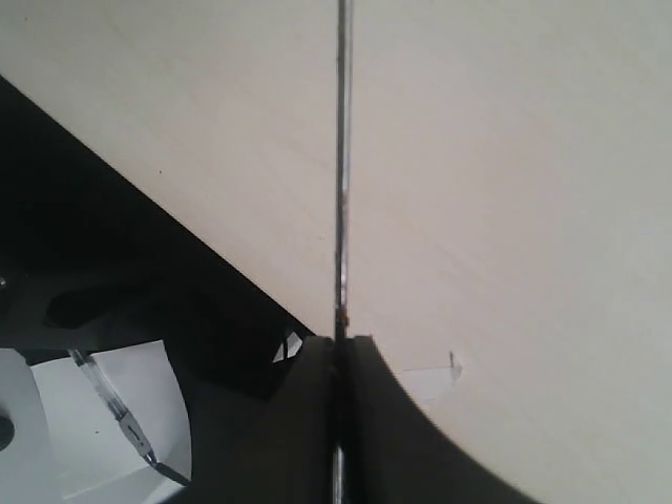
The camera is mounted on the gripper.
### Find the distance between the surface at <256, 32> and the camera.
About 0.22 m

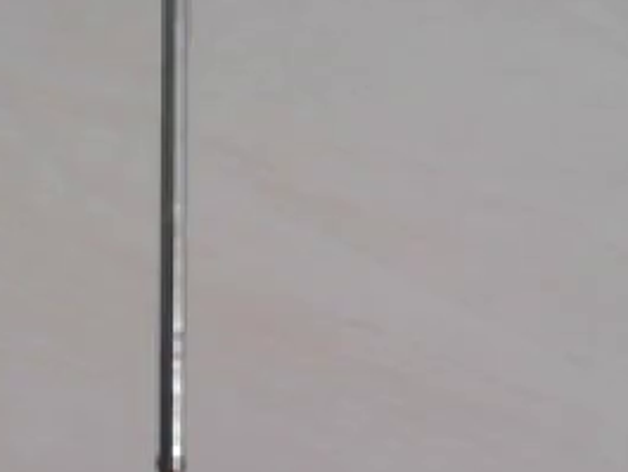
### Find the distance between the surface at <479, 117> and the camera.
About 0.28 m

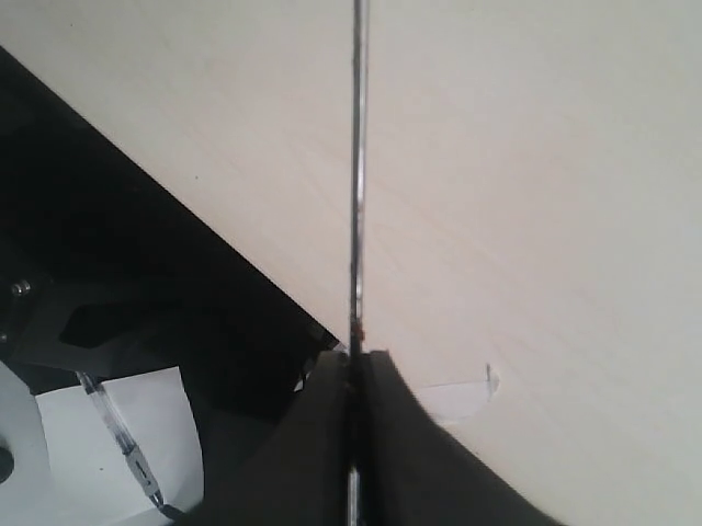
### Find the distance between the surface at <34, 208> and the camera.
About 0.30 m

